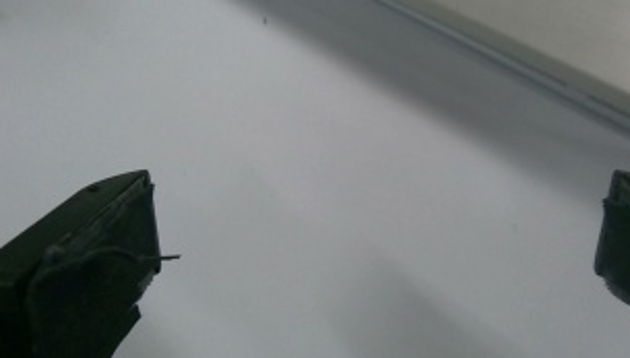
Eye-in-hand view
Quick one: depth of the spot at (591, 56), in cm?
Around 17.1 cm

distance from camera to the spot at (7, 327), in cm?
Around 5.8 cm

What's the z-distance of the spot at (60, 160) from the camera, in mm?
Around 187 mm

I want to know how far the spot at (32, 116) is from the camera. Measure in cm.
Around 20.0 cm

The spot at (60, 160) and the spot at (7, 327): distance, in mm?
Around 147 mm

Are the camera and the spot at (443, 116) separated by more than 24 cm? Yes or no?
No

